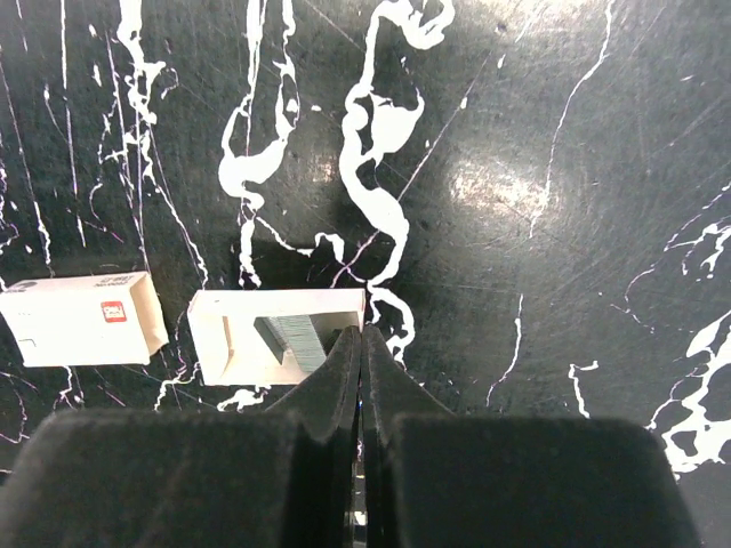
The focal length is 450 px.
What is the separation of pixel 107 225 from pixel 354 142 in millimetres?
94

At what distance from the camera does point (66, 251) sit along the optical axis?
166 mm

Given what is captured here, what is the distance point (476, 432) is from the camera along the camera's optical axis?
3.3cm

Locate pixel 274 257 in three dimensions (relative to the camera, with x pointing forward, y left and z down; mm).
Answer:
(161, 33, -8)

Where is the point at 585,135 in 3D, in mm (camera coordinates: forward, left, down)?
(133, -66, -43)

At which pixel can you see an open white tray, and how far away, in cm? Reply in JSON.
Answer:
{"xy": [218, 343], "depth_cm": 14.6}

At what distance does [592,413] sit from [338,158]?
14.7cm

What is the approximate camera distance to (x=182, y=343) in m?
0.18

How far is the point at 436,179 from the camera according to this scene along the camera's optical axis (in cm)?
14.3

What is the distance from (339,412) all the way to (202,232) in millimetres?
103

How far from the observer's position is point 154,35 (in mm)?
128

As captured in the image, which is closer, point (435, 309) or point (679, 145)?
point (679, 145)

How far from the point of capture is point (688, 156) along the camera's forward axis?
134 millimetres

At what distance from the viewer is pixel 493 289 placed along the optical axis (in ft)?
0.53

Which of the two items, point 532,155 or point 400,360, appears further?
point 400,360

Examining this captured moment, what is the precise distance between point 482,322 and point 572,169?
0.06m

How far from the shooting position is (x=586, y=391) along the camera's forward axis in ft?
0.59

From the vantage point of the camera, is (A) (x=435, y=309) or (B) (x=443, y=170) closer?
(B) (x=443, y=170)
